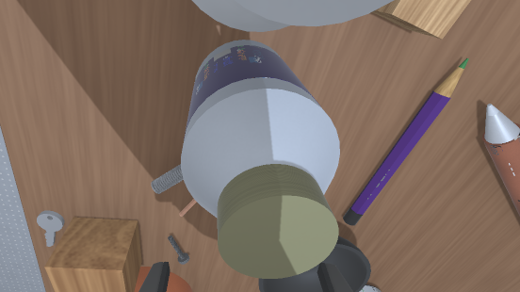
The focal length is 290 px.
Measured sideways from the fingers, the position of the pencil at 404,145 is 10.1 centimeters right.
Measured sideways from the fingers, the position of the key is 14.0 centimeters left.
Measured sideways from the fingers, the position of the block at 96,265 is 9.0 centimeters left.
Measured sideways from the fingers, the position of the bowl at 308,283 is 6.7 centimeters right.
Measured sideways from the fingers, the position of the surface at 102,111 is 8.1 centimeters left.
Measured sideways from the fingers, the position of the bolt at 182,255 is 4.3 centimeters left.
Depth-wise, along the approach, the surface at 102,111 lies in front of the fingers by 7.8 centimeters.
